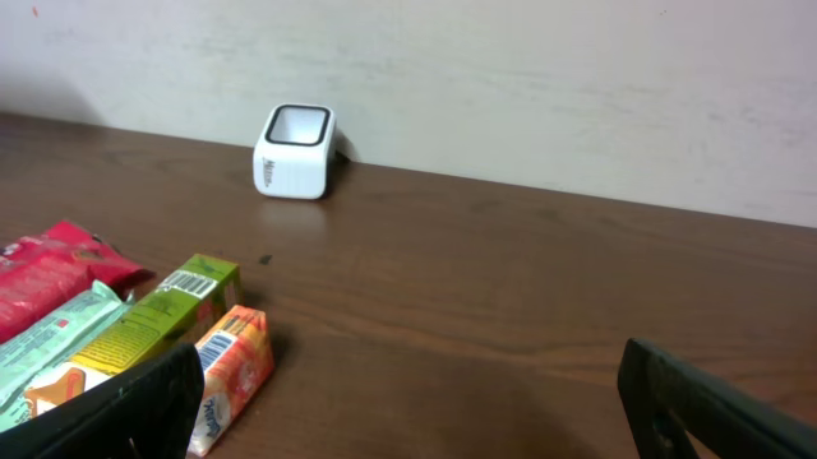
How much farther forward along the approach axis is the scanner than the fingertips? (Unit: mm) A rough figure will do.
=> 406 mm
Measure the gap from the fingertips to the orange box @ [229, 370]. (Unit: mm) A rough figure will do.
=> 177 mm
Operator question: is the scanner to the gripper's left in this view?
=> yes
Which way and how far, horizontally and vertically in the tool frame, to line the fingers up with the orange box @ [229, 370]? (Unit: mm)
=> 100 mm left / 99 mm down
